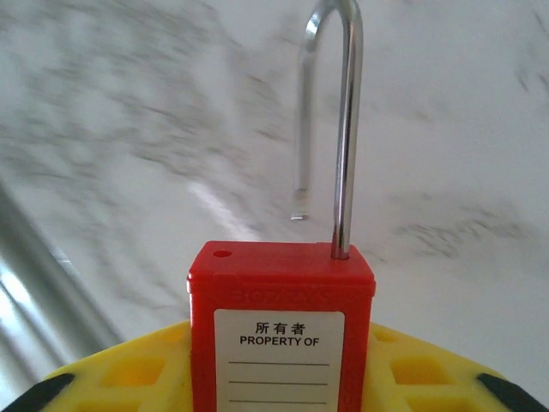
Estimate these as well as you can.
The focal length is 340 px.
What margin of depth does the point at (142, 59) have over the point at (334, 391) in centimeters?
=> 9.5 cm
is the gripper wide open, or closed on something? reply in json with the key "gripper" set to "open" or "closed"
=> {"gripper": "closed"}
How far is the point at (441, 363) from me, looking through this camera in centimeters?
=> 6.8 cm
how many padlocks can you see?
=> just one
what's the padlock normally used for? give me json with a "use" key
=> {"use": "locking things so they can't be opened or operated"}
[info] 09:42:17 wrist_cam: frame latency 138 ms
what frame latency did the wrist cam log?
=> the wrist cam logged a frame latency of 138 ms.
